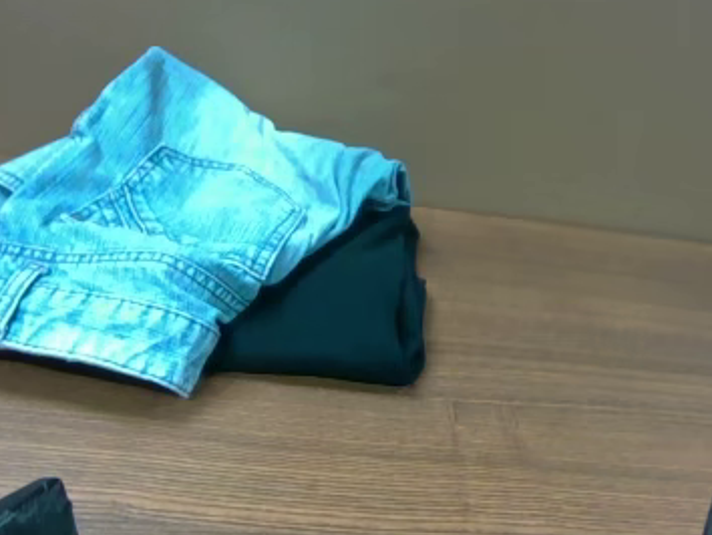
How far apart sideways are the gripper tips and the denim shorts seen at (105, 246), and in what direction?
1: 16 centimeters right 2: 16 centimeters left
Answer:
2: 16 centimeters left
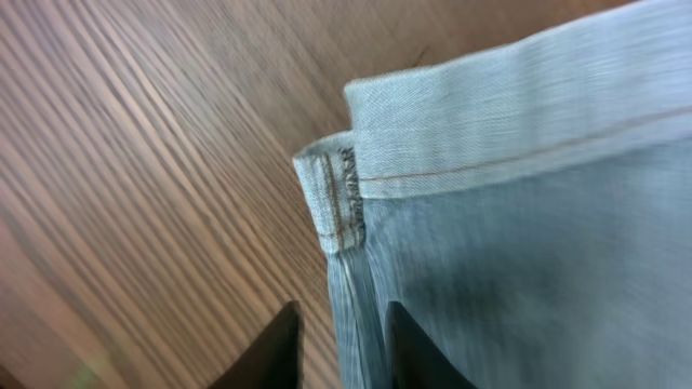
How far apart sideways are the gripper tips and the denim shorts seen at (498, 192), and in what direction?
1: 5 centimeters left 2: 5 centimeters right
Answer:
2: 5 centimeters right
